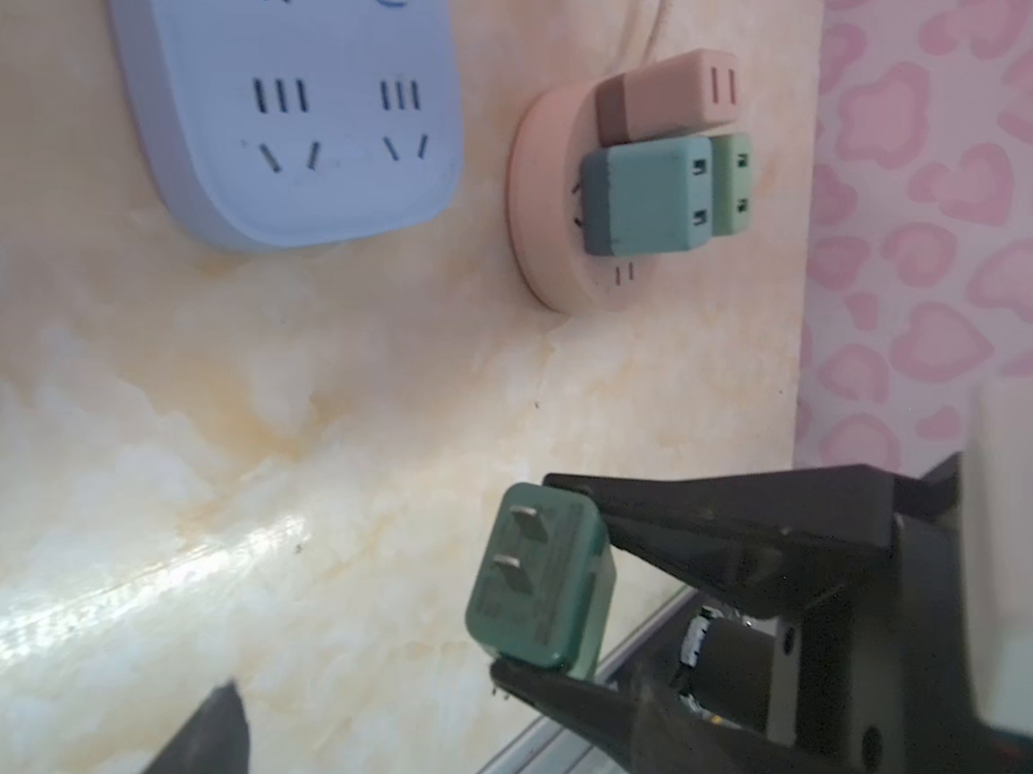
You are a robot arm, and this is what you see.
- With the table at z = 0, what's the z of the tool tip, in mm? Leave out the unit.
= 114
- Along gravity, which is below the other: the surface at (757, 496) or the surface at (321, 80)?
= surface at (321, 80)
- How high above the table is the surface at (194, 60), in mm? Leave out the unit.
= 30
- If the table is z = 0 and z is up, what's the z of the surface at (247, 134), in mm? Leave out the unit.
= 30
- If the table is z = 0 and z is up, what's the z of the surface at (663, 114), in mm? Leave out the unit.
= 60
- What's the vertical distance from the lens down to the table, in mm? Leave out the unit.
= 177
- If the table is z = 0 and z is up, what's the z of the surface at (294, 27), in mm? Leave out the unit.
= 31
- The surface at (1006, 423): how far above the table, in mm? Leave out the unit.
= 174
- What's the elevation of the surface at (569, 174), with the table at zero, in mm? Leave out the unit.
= 29
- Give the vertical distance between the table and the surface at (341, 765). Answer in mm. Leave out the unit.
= 0
